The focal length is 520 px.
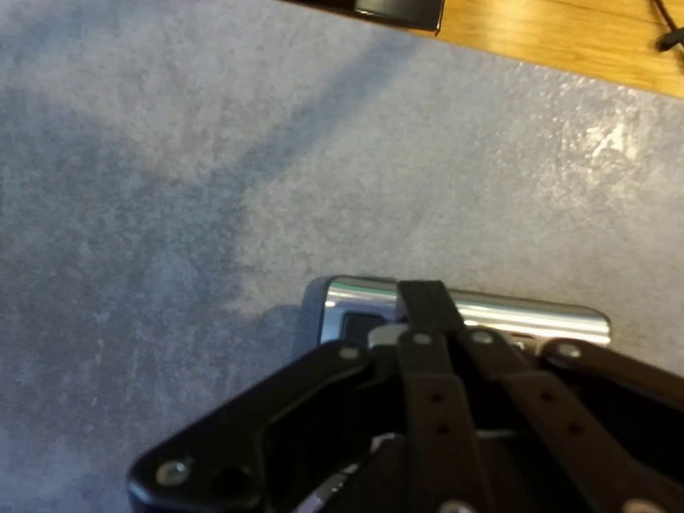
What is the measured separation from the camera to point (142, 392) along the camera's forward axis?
190mm

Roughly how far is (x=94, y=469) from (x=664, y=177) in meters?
0.23

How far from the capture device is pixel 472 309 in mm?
182

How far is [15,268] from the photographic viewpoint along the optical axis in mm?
181

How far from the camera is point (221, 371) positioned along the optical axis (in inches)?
7.50

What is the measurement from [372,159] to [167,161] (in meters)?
0.07

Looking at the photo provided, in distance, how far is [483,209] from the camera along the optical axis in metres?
0.19

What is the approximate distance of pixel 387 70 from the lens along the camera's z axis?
0.18 metres

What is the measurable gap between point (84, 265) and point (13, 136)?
0.162 feet

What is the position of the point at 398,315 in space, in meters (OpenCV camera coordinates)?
(0.017, 0.018, 0.161)

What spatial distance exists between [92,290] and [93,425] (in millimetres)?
51

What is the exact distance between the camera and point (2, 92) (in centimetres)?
17.4

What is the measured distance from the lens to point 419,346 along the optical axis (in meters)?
0.12

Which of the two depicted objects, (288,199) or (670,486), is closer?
(670,486)

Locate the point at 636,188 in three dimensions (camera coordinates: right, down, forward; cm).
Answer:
(10.5, -2.4, 19.0)

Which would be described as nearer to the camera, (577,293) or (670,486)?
(670,486)

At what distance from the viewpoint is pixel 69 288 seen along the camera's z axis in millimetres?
183

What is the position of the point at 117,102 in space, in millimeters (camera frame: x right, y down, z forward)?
(-77, -52, 176)

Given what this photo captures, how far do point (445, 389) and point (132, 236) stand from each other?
129 mm

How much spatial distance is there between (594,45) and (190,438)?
1076mm
